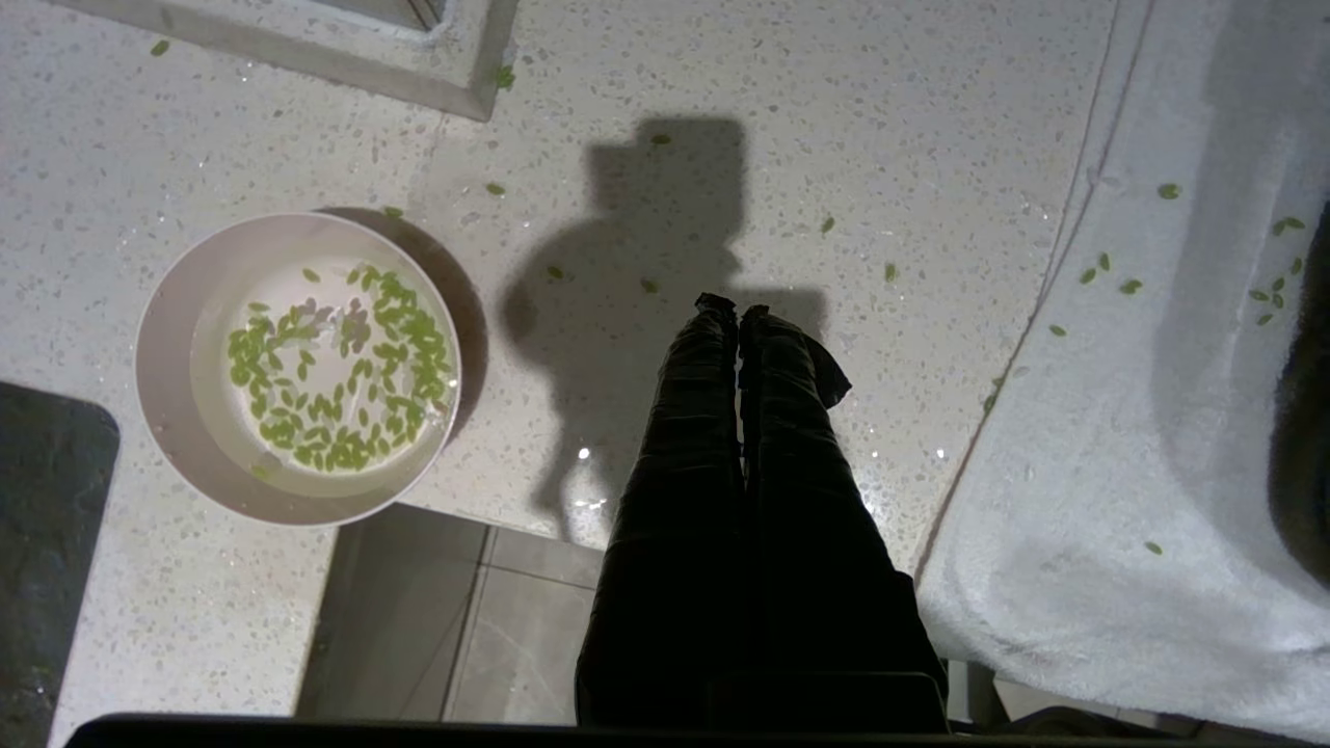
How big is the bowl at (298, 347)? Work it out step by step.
Actual size ~ 13.0 cm
Edges: (298, 213), (298, 525)
Apparent size = 525 - 213 = 312 px
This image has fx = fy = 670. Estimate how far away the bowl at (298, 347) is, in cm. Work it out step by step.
Distance from the camera = focal length * actual size / apparent size = 670 * 13.0 / 312 = 27.9 cm
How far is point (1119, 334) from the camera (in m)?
0.33
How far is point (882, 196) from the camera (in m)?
0.34
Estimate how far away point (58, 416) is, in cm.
30.2
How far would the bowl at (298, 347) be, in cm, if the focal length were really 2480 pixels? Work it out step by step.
Distance from the camera = focal length * actual size / apparent size = 2480 * 13.0 / 312 = 103.3 cm
